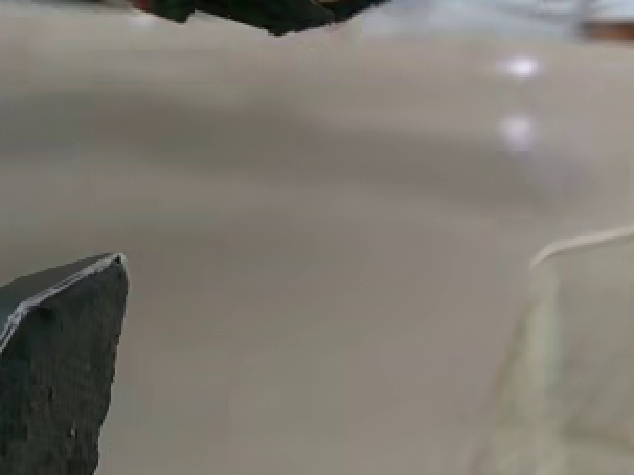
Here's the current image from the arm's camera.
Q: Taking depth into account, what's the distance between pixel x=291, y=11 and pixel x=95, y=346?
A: 32.5 cm.
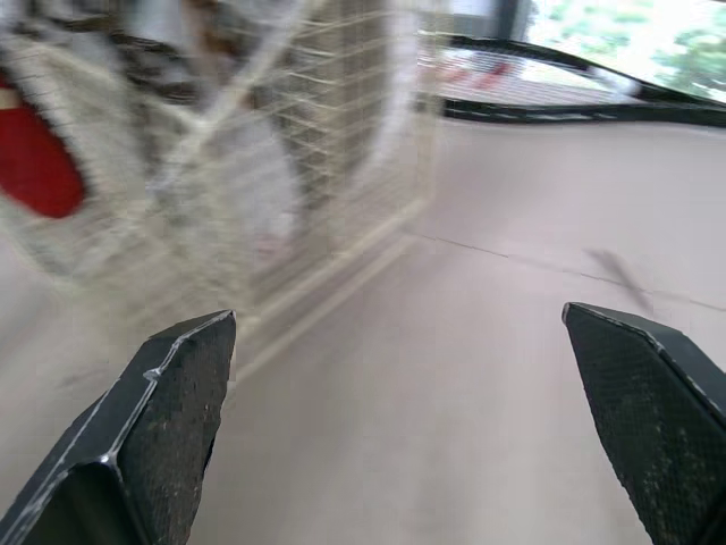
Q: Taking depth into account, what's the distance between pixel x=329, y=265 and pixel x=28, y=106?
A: 18.9 cm.
